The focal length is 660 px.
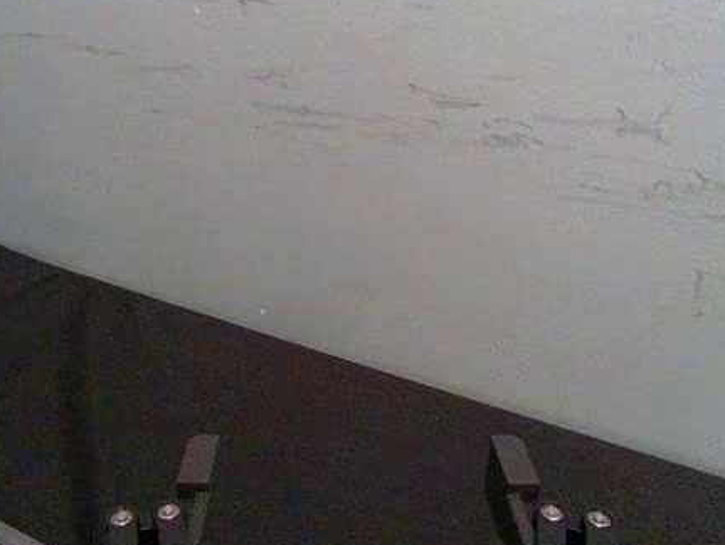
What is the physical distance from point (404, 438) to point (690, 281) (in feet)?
0.573

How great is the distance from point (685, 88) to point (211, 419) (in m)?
0.301

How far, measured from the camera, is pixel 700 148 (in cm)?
32.2

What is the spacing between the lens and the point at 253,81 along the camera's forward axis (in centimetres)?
39.2

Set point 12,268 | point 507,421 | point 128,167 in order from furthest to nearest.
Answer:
point 12,268 > point 128,167 > point 507,421

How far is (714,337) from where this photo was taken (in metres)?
0.358

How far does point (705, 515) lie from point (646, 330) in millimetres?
99

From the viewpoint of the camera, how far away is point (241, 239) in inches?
17.49

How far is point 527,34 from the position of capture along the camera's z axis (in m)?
0.327

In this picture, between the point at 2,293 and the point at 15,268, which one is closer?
the point at 2,293

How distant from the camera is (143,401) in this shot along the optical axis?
388 mm

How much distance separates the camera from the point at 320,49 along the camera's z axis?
1.210 feet

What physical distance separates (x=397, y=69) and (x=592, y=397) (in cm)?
22.1

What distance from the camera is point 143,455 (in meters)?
0.354

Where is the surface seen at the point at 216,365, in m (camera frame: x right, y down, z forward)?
(-0.094, 0.060, 0.422)

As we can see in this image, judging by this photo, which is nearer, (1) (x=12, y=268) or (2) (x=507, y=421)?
(2) (x=507, y=421)

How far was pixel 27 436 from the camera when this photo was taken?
35.5cm

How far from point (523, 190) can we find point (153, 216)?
25.7cm

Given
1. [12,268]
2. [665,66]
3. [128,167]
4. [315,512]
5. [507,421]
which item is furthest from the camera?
[12,268]

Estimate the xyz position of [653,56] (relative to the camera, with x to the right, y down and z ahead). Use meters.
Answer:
(0.136, -0.101, 0.313)

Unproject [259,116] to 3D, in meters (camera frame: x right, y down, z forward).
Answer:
(-0.063, -0.096, 0.400)

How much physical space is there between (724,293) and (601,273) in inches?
2.33

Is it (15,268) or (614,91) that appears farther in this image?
(15,268)
